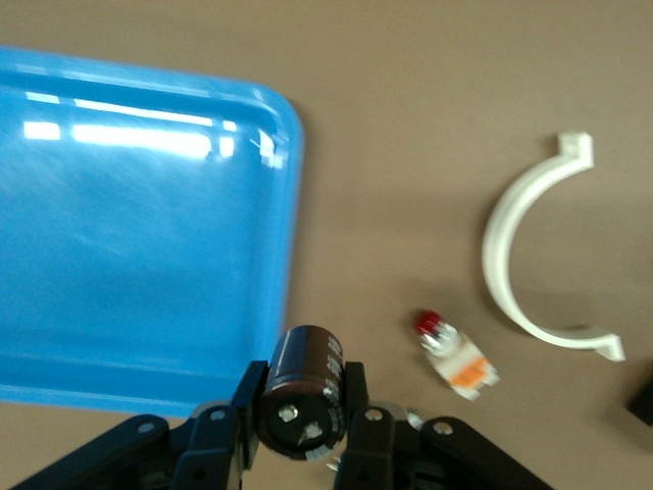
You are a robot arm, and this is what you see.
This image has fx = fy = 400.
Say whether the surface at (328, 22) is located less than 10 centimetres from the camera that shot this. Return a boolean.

False

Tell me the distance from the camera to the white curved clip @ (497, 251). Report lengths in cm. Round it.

32

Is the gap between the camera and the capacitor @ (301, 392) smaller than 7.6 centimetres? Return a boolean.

False

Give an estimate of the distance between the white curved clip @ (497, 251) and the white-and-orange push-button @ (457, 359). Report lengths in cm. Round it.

9

